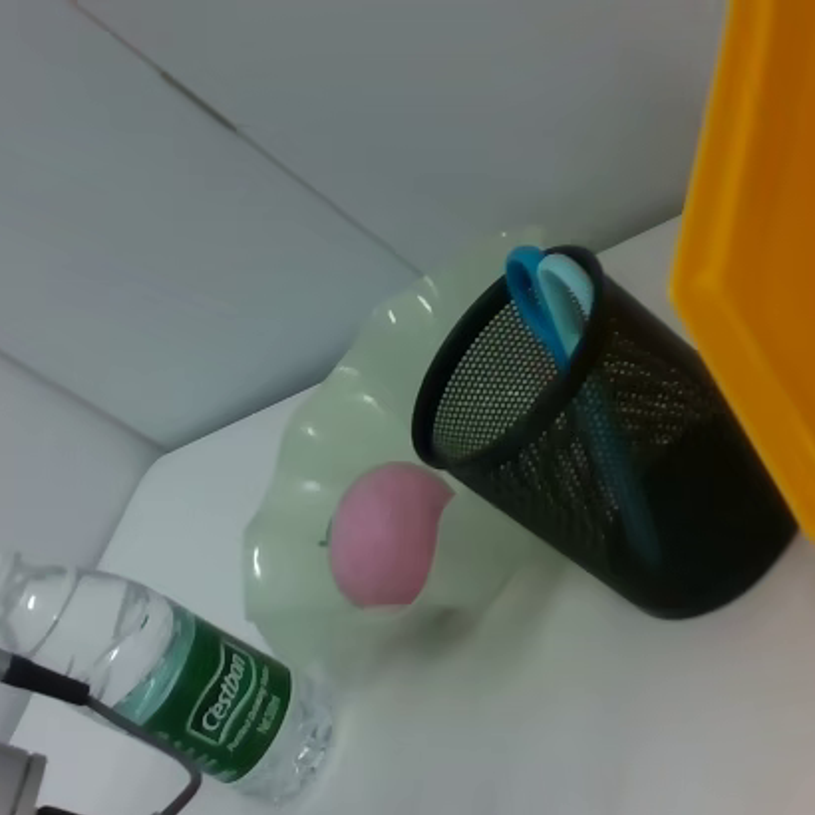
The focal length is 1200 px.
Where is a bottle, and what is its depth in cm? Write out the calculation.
Position in the image: (251, 720)
Opposite edges: (111, 705), (169, 601)
Apparent span = sqrt((169 - 111)^2 + (705 - 601)^2) = 119 px
Physical span: about 4.9 cm
Distance = focal length * physical span / apparent span = 1200 * 4.9 / 119 = 49.4 cm
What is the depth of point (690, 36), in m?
0.468
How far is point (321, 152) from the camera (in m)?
0.609
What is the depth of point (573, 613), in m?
0.449
